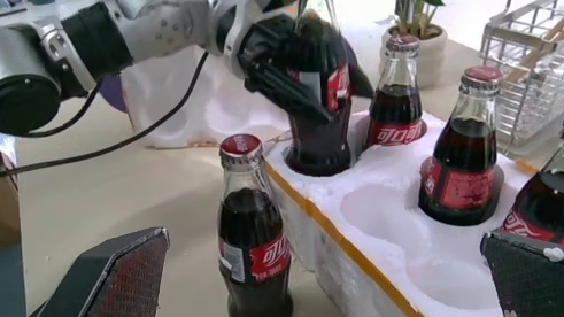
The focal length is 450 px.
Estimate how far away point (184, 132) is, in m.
0.595
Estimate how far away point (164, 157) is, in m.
0.619
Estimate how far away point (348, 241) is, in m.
0.321
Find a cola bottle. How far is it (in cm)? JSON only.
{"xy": [254, 245], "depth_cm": 31.3}
